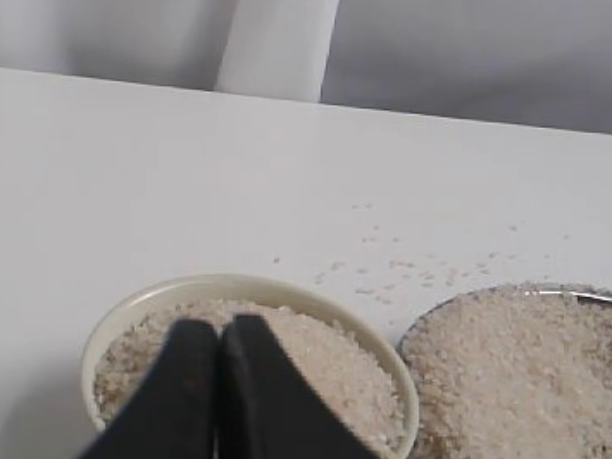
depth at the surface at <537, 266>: 52.7 centimetres
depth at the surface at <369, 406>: 33.2 centimetres
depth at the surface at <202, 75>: 70.2 centimetres
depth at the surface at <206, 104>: 66.0 centimetres
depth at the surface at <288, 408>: 9.1 centimetres
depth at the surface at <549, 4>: 70.7 centimetres
